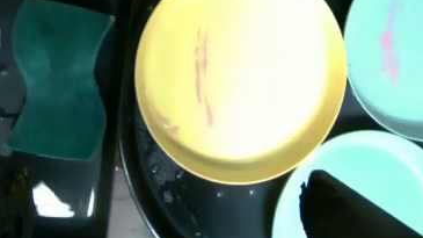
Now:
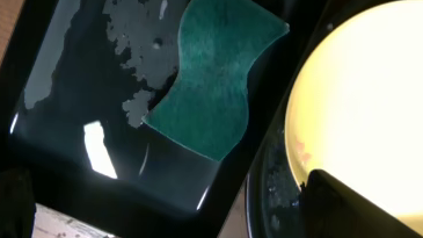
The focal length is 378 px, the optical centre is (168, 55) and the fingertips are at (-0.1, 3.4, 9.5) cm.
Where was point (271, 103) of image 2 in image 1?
[120, 90]
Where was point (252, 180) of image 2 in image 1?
[129, 166]
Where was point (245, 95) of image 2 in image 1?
[96, 91]
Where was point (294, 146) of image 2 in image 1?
[159, 122]
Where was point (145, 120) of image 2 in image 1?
[7, 145]
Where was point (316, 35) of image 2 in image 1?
[139, 18]
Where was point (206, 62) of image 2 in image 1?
[46, 73]
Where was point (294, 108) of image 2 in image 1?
[148, 88]
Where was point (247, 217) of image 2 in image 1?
[135, 201]
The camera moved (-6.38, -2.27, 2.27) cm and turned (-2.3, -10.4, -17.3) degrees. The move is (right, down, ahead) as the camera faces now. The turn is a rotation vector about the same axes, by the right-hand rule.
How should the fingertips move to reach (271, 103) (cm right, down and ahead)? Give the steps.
Same point in image 1: (120, 90)
Lens distortion: small
With the camera's turn undone = (120, 90) rotated by (2.3, 10.4, 17.3) degrees = (182, 69)
Parallax in x = 182 - 271 = -89 px
Pixels from centre = 182 - 168 = 14 px
Depth = (focal length * move right - pixels from centre * move ahead) / parallax = (378 * (-6.38) - 14 * 2.27) / (-89) = (-2411.64 - 31.78) / (-89) = -2443.42 / (-89) = 27.5 cm
Right of the camera = (x - centre x) * depth / focal length = (271 - 168) * 27.5 / 378 = 7.5 cm
Down from the camera = (y - centre y) * depth / focal length = (103 - 55) * 27.5 / 378 = 3.5 cm
Offset = (right, down, depth) - fingertips = (7.5, 3.5, 27.5) - (-0.1, 3.4, 9.5) = (7.6, 0.1, 18.0) cm
Is that point where the fingertips would close? no
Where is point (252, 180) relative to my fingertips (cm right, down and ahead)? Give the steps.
Same point in image 1: (129, 166)
Lens distortion: small
With the camera's turn undone = (129, 166) rotated by (2.3, 10.4, 17.3) degrees = (168, 143)
Parallax in x = 168 - 252 = -84 px
Pixels from centre = 168 - 168 = 0 px
Depth = (focal length * move right - pixels from centre * move ahead) / parallax = (378 * (-6.38) - 0 * 2.27) / (-84) = (-2411.64 - 0) / (-84) = -2411.64 / (-84) = 28.7 cm
Right of the camera = (x - centre x) * depth / focal length = (252 - 168) * 28.7 / 378 = 6.4 cm
Down from the camera = (y - centre y) * depth / focal length = (180 - 55) * 28.7 / 378 = 9.5 cm
Offset = (right, down, depth) - fingertips = (6.4, 9.5, 28.7) - (-0.1, 3.4, 9.5) = (6.5, 6.1, 19.2) cm
Is that point where the fingertips would close? no
